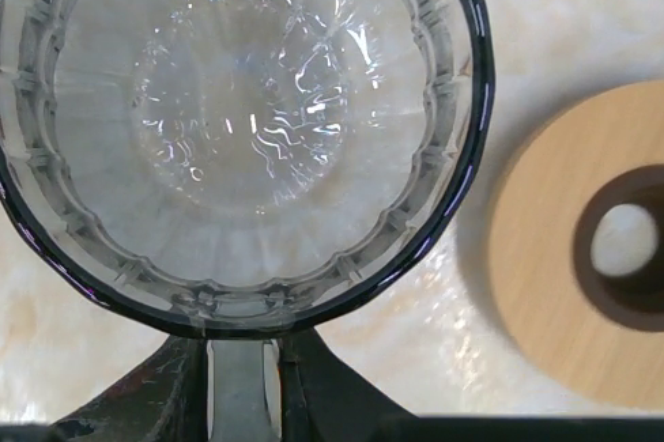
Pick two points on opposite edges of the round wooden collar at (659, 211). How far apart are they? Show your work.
Actual size ≈ 11.8 cm
Edges: (659, 82), (659, 407)
Size in pixels = 407 - 82 = 325 px
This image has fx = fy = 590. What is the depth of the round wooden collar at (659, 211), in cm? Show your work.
Depth = focal length · actual size / size in pixels = 590 · 11.8 / 325 = 21.4 cm
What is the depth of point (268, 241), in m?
0.144
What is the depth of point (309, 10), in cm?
14.1
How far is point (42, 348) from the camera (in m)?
0.251
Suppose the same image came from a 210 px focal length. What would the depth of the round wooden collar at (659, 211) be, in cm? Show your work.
Depth = focal length · actual size / size in pixels = 210 · 11.8 / 325 = 7.6 cm
